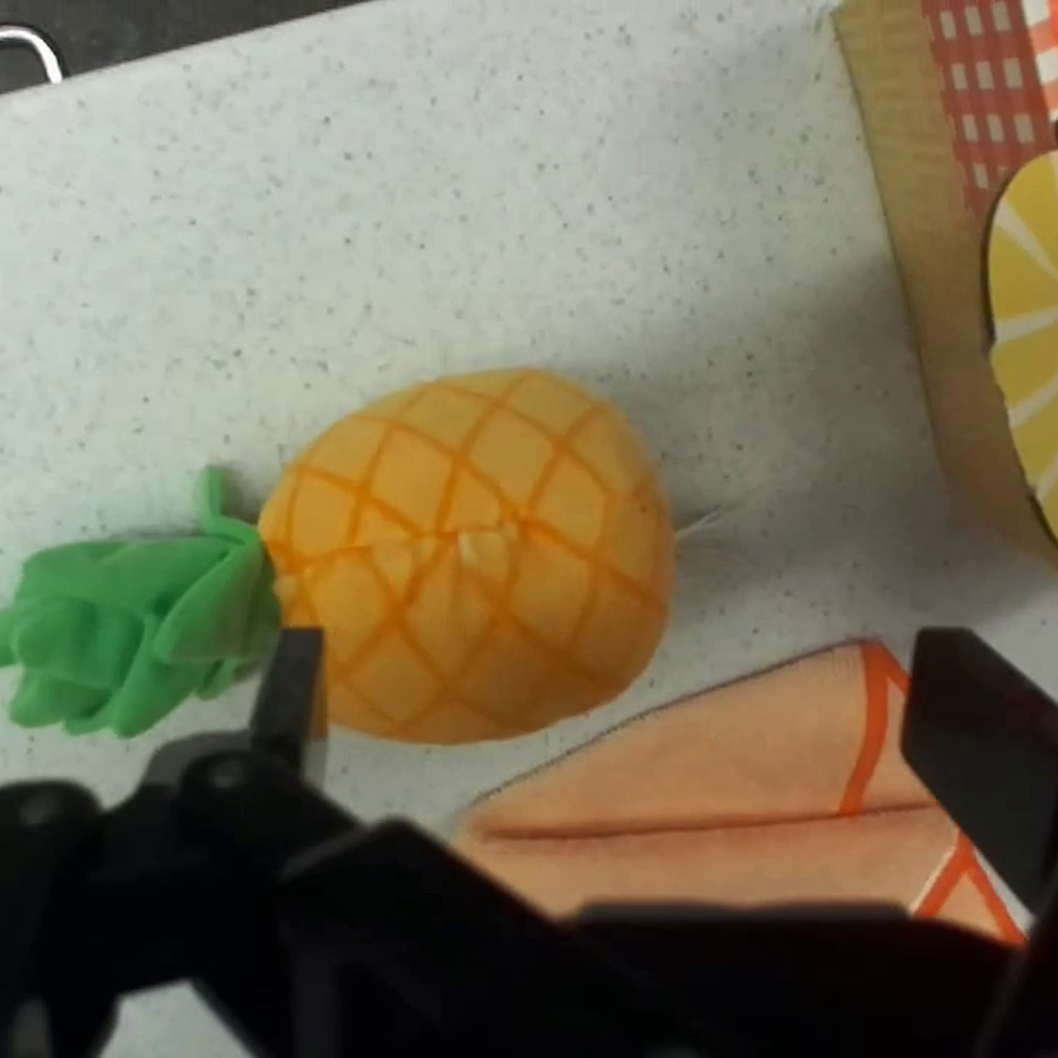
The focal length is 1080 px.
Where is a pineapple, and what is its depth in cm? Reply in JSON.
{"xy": [463, 541], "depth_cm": 21.8}
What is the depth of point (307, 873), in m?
0.093
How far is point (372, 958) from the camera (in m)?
0.087
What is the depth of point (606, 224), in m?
0.284
